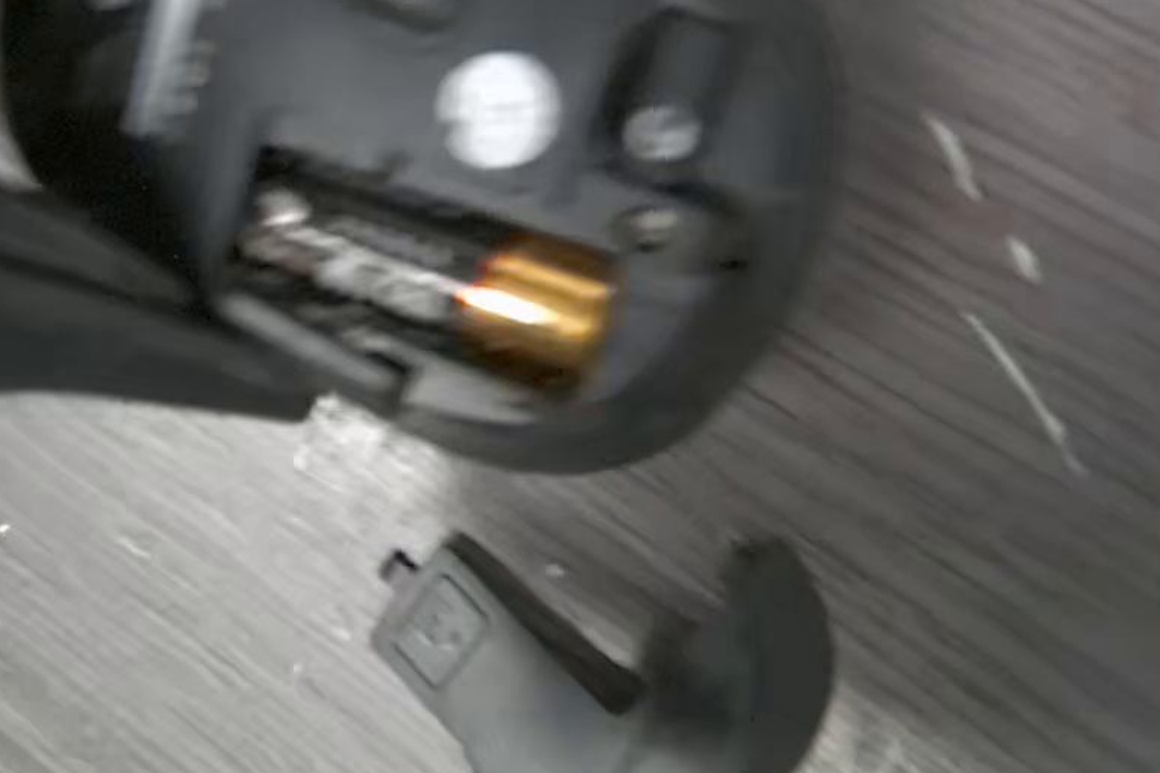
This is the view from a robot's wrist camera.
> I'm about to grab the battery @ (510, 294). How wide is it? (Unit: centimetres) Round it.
Approximately 1 centimetre
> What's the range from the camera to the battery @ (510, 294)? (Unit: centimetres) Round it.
Approximately 10 centimetres
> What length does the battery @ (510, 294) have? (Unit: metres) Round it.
Approximately 0.04 metres
